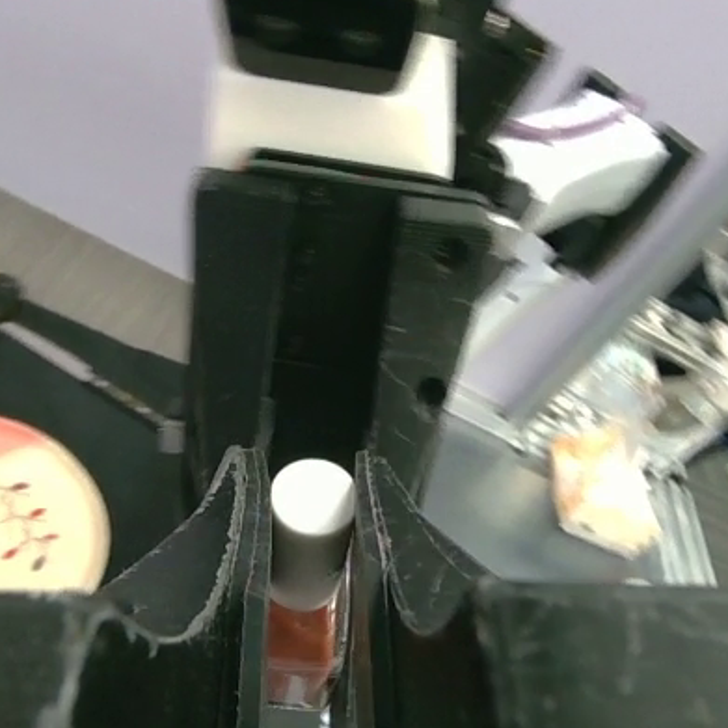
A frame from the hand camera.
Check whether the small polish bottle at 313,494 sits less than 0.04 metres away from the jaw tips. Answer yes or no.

yes

